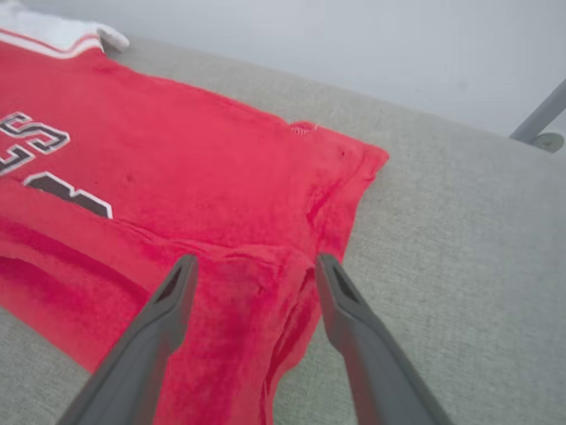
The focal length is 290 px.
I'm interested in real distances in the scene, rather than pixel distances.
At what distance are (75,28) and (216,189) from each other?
0.247 metres

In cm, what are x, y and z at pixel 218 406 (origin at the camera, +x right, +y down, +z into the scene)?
(-3.2, 9.8, 14.3)

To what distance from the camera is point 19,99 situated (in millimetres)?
227

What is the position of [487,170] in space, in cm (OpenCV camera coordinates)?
(17.9, -3.7, 27.4)

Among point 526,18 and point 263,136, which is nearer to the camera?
point 263,136

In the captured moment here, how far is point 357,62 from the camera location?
17.64 inches

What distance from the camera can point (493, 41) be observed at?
391 millimetres

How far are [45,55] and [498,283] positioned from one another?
1.425 feet

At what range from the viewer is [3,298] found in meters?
0.152

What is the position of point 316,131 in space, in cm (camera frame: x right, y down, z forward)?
(2.7, -6.5, 23.9)

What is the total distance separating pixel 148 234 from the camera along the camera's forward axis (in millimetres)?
177

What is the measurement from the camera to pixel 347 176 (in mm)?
219

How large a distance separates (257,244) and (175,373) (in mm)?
85

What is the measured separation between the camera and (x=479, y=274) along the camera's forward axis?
0.695 feet

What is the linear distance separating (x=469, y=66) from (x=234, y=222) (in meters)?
0.425

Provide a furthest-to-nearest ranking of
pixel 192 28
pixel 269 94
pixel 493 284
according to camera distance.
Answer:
1. pixel 192 28
2. pixel 269 94
3. pixel 493 284

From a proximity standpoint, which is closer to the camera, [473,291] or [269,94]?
[473,291]

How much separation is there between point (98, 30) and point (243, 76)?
0.158 m

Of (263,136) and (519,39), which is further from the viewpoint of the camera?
(519,39)

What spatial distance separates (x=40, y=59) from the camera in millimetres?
255

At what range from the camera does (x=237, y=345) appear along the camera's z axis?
15.7cm

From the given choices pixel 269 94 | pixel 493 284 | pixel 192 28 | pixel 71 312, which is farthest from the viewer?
pixel 192 28

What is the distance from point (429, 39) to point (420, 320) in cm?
38.5
